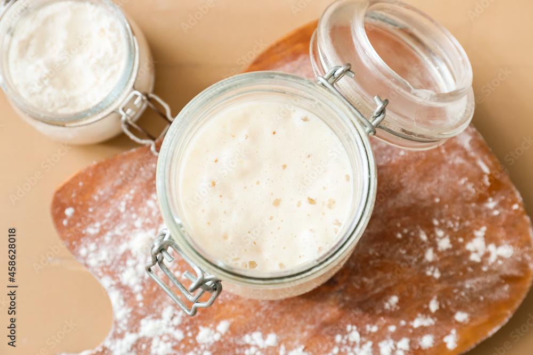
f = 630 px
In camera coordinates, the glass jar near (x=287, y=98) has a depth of 304 millimetres.
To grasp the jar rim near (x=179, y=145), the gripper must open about 97 millimetres.
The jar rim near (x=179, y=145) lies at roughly 290 millimetres from the camera.
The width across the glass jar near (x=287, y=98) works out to 99 millimetres.
